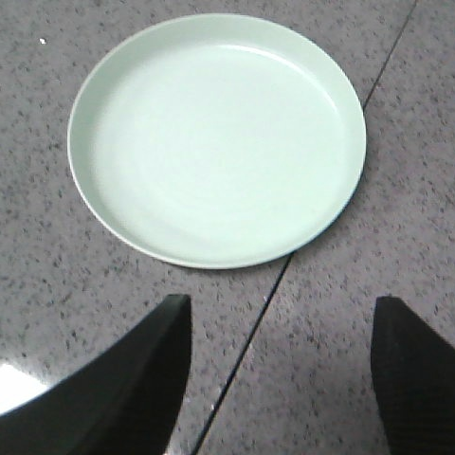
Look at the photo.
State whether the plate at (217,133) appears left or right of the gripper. left
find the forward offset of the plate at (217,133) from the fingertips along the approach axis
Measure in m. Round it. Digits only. 0.21
